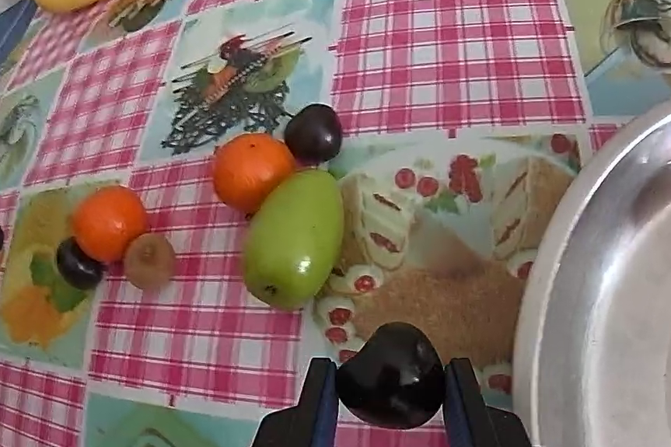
Question: Rotate this picture by 180°. Which side is the brown fruit at pixel x=152, y=258 on relative to the green fruit at pixel x=294, y=237, right or left?
Answer: right

Question: If the camera had to dodge the brown fruit at pixel x=152, y=258, which way should it dodge, right or left?
Answer: right

Question: If you stood in front of the camera looking at it, would the steel bowl at pixel x=657, y=363 be on your right?
Answer: no

